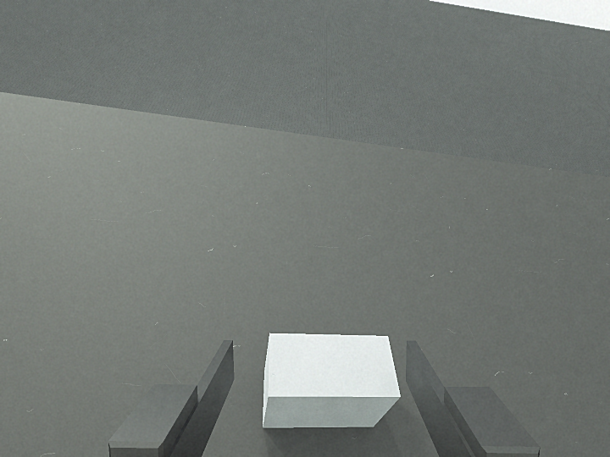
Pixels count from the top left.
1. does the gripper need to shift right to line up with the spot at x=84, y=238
No.
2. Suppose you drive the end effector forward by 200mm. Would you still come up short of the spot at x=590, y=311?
No.
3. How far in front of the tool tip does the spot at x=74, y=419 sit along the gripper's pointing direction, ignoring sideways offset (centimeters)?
0.5cm.
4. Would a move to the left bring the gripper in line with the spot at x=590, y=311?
No.
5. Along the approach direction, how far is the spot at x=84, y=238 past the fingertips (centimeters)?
8.7cm.
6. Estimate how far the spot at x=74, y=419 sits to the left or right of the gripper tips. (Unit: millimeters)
Left 117mm.
